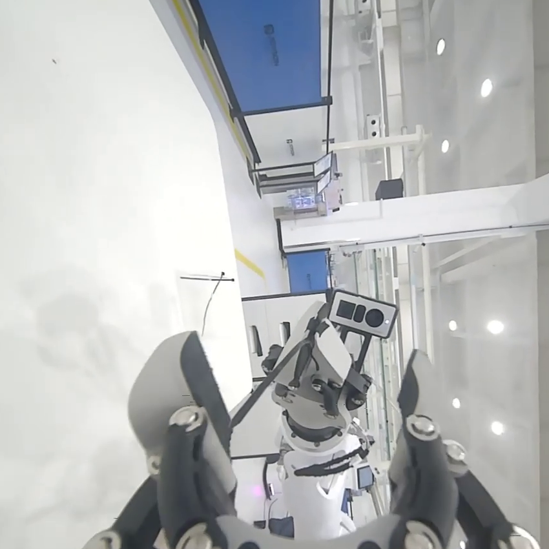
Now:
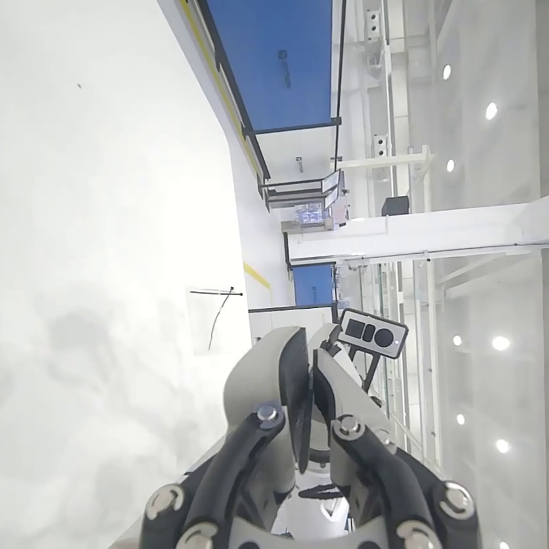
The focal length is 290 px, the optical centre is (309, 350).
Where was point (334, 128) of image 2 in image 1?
[325, 108]
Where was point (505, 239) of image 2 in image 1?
[500, 222]
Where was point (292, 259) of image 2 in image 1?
[285, 247]
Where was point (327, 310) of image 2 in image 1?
[321, 296]
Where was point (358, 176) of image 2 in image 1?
[351, 158]
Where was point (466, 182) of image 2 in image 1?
[460, 163]
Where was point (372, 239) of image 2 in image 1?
[367, 224]
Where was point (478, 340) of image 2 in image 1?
[474, 325]
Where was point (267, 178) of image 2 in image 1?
[258, 162]
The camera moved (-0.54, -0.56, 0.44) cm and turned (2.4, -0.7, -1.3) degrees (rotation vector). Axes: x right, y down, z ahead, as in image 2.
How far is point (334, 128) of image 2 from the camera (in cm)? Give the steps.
In image 1: (325, 108)
Lens distortion: small
Corrected for the turn = (325, 108) rotated by (-2.4, 0.7, 1.3) degrees = (333, 128)
Disparity in x = 333 - 334 = -1 px, too small to triangulate
Depth ≈ 270.3 cm
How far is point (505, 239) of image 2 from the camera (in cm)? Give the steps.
In image 1: (500, 222)
Lens distortion: small
Corrected for the turn = (500, 222) rotated by (-2.4, 0.7, 1.3) degrees = (504, 240)
Disparity in x = 504 - 505 = -1 px, too small to triangulate
Depth ≈ 332.7 cm
